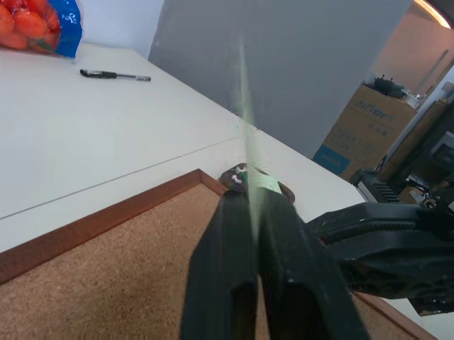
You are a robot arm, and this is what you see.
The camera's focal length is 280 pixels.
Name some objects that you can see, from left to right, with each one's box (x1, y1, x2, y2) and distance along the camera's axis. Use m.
1. bag of red tomatoes: [0, 0, 82, 58], 0.411 m
2. cork board: [0, 174, 416, 339], 0.170 m
3. black pen: [80, 69, 151, 81], 0.459 m

